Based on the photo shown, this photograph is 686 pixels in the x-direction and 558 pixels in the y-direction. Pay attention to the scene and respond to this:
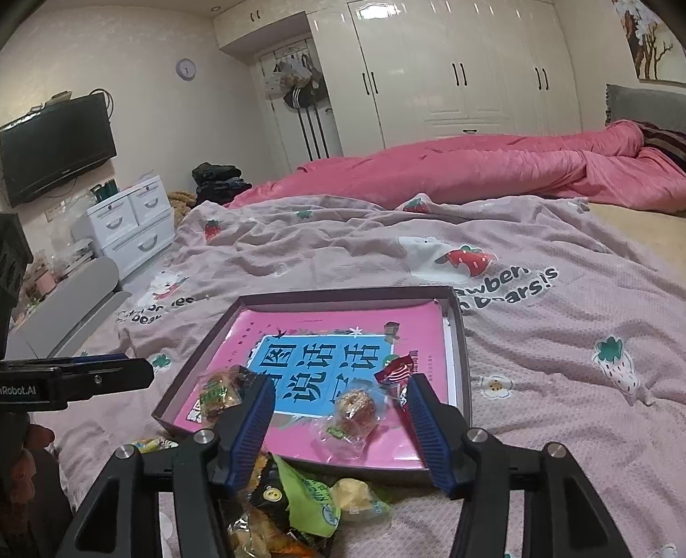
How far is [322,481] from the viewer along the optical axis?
0.175 m

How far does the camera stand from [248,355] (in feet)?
1.094

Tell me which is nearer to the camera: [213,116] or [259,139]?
[213,116]

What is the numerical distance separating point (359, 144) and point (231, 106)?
1.414 metres

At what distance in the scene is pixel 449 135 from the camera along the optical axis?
2.195 m

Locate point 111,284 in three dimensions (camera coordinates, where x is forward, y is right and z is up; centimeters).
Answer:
(102.1, -108.9, 0.7)

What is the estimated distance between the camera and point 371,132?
7.760ft

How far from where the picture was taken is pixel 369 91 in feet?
7.057

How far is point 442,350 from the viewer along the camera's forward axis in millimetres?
276

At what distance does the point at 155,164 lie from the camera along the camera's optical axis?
162.8 centimetres

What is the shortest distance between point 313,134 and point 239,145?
2.940 ft

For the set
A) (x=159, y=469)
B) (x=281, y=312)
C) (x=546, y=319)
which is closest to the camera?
(x=159, y=469)

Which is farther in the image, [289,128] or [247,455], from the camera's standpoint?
[289,128]

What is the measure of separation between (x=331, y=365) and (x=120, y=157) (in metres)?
1.996

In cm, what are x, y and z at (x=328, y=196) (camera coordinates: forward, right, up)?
(67.7, -3.6, 20.2)

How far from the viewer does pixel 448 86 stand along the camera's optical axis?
195.0cm

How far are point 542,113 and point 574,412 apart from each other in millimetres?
2799

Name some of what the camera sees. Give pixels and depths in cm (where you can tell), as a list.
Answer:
- black wall-mounted television [58, 146]
- white drawer chest [130, 220]: 118.5 cm
- bed [579, 316]: 23.0 cm
